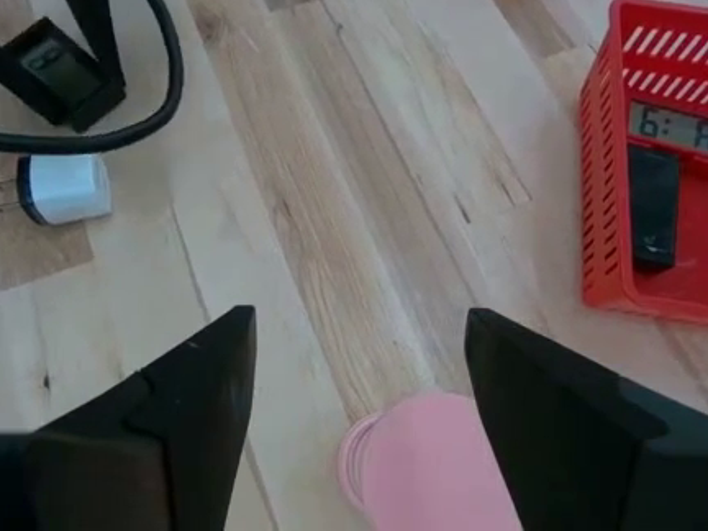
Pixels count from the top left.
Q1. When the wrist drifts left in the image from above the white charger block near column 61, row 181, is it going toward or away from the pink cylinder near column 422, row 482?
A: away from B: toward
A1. A: away from

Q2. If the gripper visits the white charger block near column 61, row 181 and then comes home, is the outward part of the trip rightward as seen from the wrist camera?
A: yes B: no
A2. B: no

